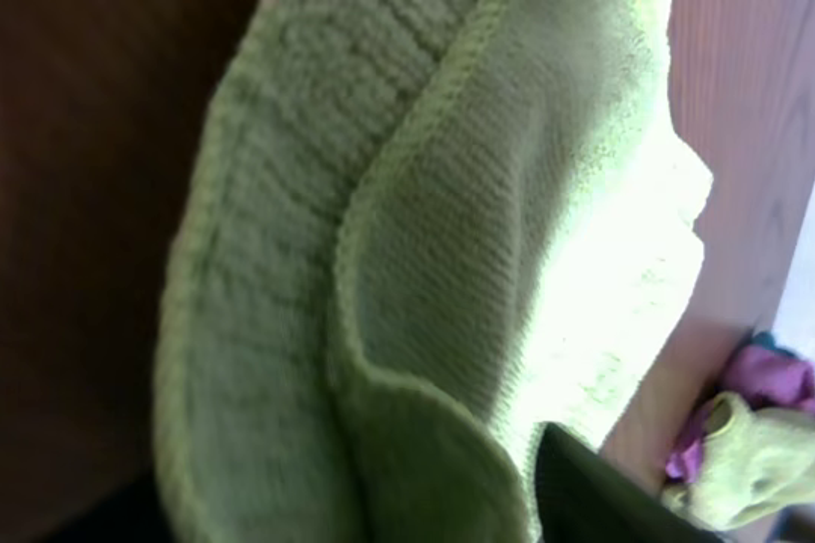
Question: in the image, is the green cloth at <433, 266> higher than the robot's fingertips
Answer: Yes.

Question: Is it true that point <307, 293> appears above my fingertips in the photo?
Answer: Yes.

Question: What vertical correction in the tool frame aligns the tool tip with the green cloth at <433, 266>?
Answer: Should be 3.4 cm up.

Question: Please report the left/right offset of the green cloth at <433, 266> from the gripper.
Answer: 1.1 cm to the right.

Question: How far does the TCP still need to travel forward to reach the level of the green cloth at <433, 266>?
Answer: I'd say 1.1 cm.

